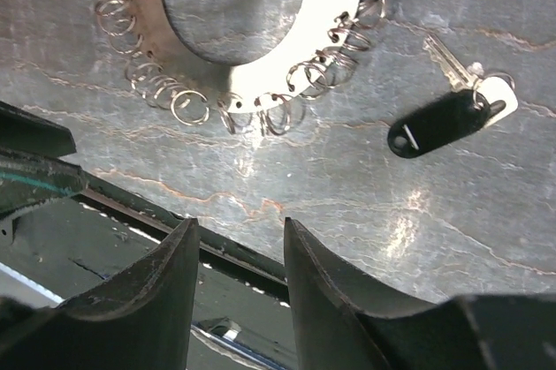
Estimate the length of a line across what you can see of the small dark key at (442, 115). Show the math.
Real size ≈ 2.2 cm
Edges: (436, 100), (453, 141)
Size in the image = sqrt((453 - 436)^2 + (141 - 100)^2) = 44 px
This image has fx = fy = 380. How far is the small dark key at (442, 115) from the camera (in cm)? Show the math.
Depth = focal length * real size / size in the image = 380 * 2.2 / 44 = 19.0 cm
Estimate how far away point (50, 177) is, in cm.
15.5
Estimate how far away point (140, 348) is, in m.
0.065
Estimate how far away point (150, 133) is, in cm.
26.2
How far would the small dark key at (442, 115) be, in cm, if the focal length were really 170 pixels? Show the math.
Depth = focal length * real size / size in the image = 170 * 2.2 / 44 = 8.5 cm
